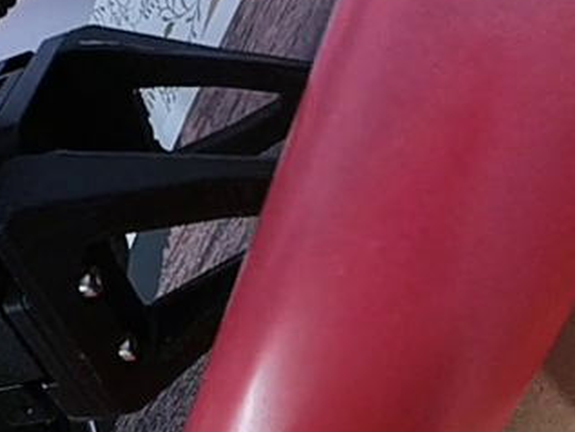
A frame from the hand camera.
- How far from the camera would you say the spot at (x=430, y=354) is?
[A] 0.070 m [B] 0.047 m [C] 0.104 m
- A
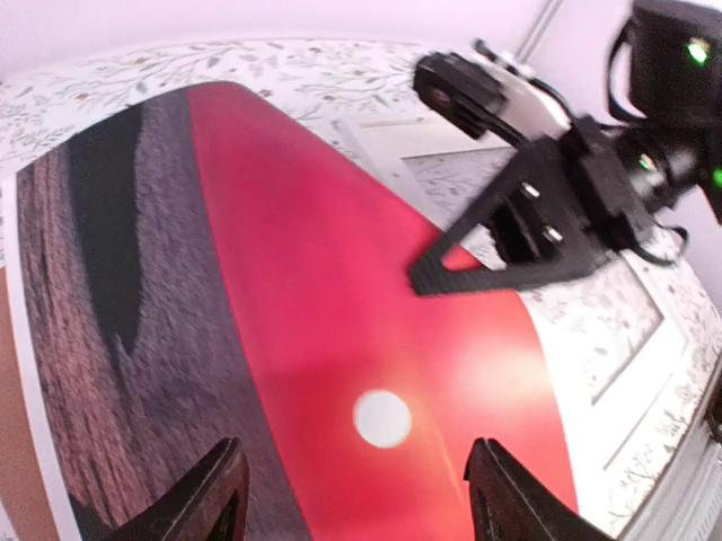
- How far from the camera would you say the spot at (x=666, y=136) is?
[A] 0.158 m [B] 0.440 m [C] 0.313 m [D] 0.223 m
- A
